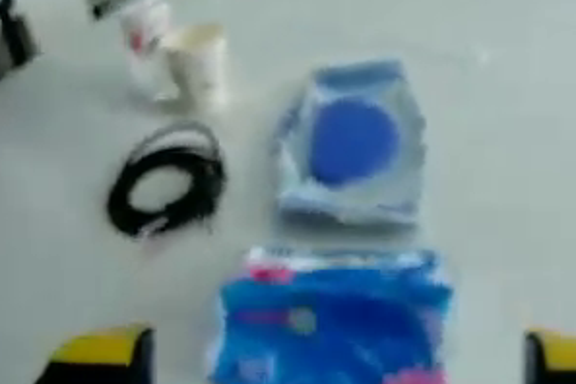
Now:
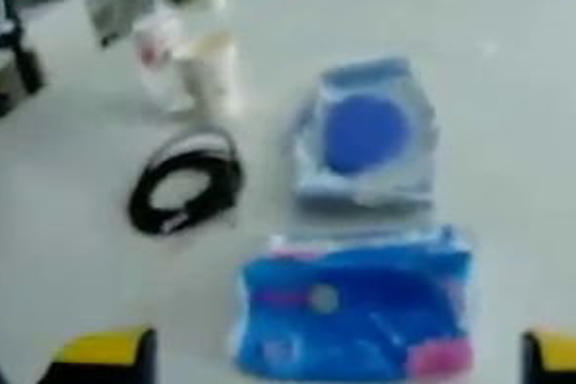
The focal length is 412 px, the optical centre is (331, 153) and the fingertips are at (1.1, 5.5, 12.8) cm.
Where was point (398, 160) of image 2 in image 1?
[386, 172]
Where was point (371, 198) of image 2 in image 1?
[353, 216]
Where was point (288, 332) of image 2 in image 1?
[264, 352]
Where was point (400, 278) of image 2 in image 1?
[378, 305]
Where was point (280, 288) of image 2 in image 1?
[257, 307]
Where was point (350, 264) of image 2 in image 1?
[328, 289]
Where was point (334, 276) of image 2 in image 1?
[312, 299]
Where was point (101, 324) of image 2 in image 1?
[86, 326]
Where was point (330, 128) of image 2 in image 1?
[317, 133]
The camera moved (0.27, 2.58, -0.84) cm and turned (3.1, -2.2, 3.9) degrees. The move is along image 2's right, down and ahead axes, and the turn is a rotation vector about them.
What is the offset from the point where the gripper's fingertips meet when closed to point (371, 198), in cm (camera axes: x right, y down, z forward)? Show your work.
Same point in image 1: (353, 216)
Lens distortion: small
Without the rotation = (353, 216) rotated by (-3.1, 2.2, -3.9) degrees = (374, 237)
Disparity in y = 237 − 198 = 39 px
Pixels from centre = 237 − 153 = 84 px
Depth = (focal length × move down − pixels from centre × move ahead) ÷ disparity = (412 × 2.58 − 84 × (-0.84)) ÷ 39 = (1062.96 − (-70.56)) ÷ 39 = 1133.52 ÷ 39 = 29.1 cm
Right of the camera = (x − centre x) × depth ÷ focal length = (371 − 331) × 29.1 ÷ 412 = 2.8 cm
Down from the camera = (y − centre y) × depth ÷ focal length = (198 − 153) × 29.1 ÷ 412 = 3.2 cm
Offset = (right, down, depth) − fingertips = (2.8, 3.2, 29.1) − (1.1, 5.5, 12.8) = (1.7, -2.3, 16.3) cm
Between the fingers? no
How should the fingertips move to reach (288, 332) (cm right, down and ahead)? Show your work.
Same point in image 1: (264, 352)
Lens distortion: too large to triangulate
Depth ≈ 21.9 cm
Right of the camera ≈ -2.5 cm
Down from the camera ≈ 10.3 cm
Offset = (right, down, depth) − fingertips = (-2.5, 10.3, 21.9) − (1.1, 5.5, 12.8) = (-3.6, 4.8, 9.1) cm
Between the fingers? no
